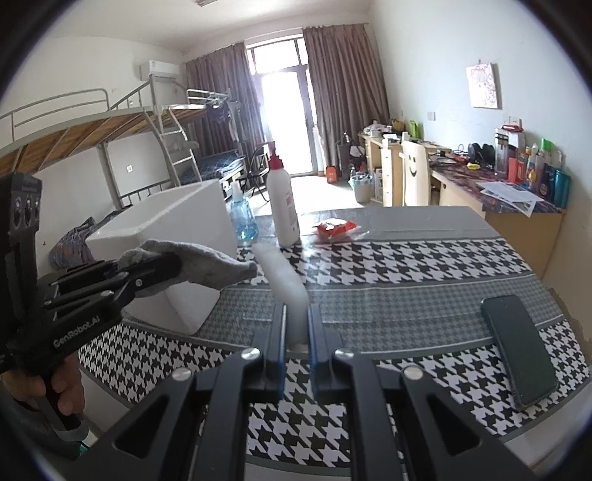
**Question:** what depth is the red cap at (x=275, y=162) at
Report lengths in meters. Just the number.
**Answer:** 0.370

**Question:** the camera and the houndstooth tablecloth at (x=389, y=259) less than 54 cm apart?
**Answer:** yes

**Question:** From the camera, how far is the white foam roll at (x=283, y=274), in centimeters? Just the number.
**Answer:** 14.5

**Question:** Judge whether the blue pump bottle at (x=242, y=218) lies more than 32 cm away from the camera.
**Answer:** yes

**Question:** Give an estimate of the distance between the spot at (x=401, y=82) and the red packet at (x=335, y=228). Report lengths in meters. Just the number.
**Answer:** 2.926

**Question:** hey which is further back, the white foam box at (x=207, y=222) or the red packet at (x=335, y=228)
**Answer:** red packet

